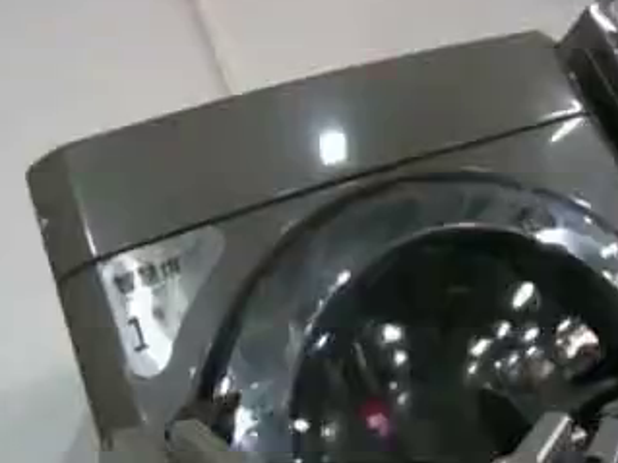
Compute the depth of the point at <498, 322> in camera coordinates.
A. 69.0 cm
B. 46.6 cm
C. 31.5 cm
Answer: A. 69.0 cm
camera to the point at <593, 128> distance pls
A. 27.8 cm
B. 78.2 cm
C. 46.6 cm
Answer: B. 78.2 cm
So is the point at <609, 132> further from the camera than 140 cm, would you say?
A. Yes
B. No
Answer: B. No
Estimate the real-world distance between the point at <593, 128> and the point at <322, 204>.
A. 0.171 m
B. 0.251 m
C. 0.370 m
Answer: C. 0.370 m
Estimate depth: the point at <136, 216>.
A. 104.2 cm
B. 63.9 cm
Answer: B. 63.9 cm
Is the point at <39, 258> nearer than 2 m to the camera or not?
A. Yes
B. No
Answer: A. Yes
